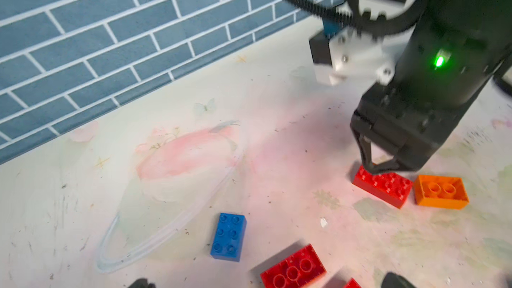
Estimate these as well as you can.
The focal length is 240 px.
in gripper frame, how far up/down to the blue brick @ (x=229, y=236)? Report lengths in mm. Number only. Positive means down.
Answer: 130
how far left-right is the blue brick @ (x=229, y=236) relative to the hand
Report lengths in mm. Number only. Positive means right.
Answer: -46
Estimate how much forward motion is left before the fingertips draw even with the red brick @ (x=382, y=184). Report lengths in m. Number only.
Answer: 0.184
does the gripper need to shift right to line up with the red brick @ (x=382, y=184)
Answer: Yep.
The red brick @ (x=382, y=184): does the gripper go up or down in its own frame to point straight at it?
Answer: down
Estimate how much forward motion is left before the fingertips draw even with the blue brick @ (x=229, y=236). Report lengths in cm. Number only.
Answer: 14.5
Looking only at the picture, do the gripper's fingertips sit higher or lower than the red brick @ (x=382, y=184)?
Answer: Lower.
